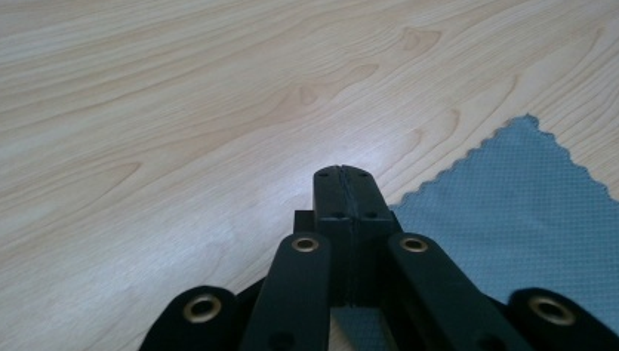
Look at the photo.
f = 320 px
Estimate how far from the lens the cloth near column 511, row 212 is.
179 mm
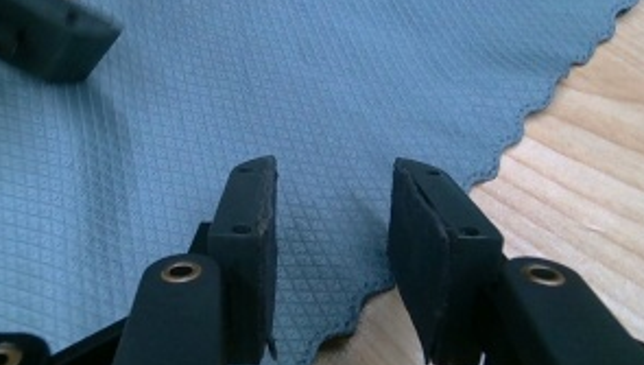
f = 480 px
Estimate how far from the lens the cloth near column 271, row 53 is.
142 mm
